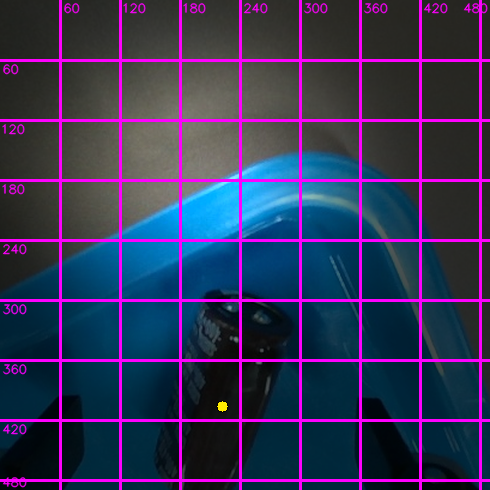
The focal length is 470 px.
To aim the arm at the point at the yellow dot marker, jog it 3 mm to the right and 19 mm up.
